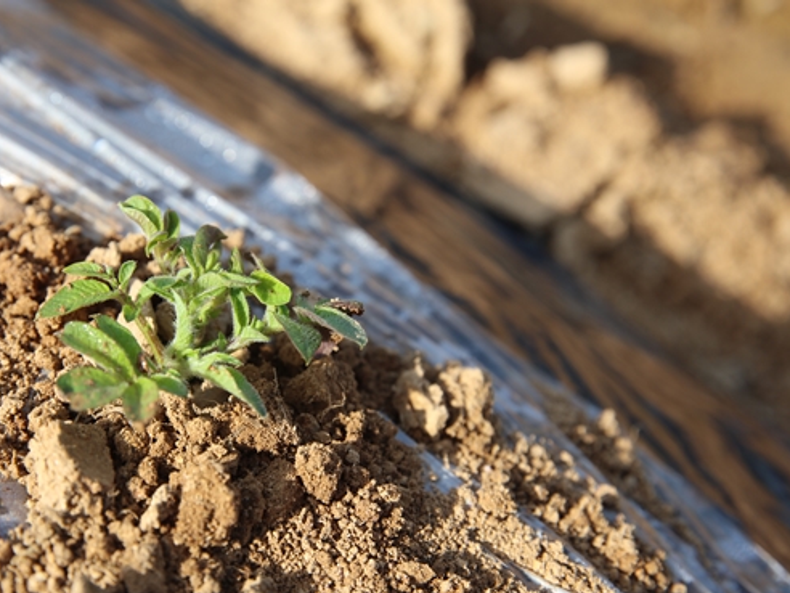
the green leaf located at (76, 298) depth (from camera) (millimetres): 315
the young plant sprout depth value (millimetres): 325
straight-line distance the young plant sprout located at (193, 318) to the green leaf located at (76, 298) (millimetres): 37
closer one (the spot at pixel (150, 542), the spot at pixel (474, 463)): spot at pixel (150, 542)
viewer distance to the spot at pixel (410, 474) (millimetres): 348
